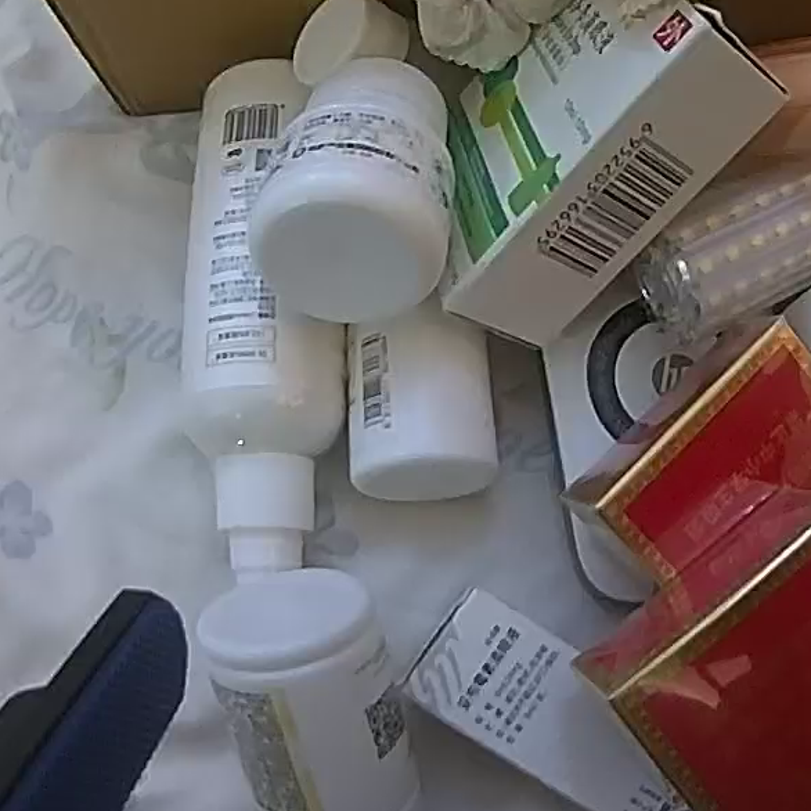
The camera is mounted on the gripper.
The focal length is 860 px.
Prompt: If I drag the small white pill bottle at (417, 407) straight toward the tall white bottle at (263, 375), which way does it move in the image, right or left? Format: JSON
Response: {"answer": "left"}

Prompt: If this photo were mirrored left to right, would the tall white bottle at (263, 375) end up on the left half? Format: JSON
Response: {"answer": "no"}

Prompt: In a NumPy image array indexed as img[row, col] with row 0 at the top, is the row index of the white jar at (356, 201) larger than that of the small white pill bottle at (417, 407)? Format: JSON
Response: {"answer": "no"}

